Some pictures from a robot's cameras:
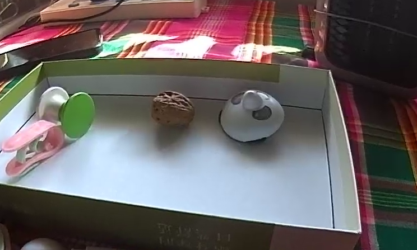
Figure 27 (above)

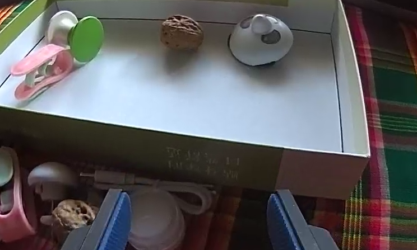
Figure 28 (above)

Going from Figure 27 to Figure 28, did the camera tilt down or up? down
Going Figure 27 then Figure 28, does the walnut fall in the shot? no
